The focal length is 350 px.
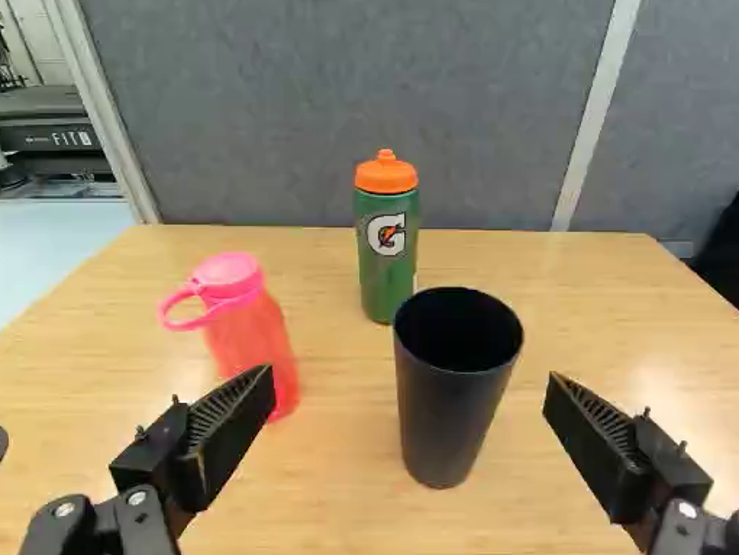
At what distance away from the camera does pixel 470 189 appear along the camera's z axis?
696mm

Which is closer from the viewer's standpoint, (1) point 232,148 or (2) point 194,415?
(2) point 194,415

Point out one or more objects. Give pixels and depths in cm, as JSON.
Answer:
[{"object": "grey partition", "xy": [367, 52], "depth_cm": 59.0}, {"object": "table", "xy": [583, 547], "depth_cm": 24.9}, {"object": "green bottle", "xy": [387, 257], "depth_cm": 41.8}, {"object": "black cup", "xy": [451, 409], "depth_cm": 21.6}]

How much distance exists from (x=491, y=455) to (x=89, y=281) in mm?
653

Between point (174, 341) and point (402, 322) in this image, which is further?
point (174, 341)

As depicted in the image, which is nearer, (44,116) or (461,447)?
(461,447)

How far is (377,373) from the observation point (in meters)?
0.413

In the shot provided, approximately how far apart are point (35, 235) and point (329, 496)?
9.720 feet

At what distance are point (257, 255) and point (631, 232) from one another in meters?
0.790

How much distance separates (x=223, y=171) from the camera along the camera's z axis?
0.717 meters

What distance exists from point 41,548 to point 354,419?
0.954 feet

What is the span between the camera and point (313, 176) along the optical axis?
27.88 inches

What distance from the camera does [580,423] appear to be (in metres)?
0.134

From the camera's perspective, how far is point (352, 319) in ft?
1.633

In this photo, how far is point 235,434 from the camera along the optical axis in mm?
144

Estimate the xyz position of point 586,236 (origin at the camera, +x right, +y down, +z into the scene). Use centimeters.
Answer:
(45.1, -8.5, 67.9)

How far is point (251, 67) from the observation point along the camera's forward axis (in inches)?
24.33

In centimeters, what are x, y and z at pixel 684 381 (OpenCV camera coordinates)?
(38.5, 12.7, 37.1)
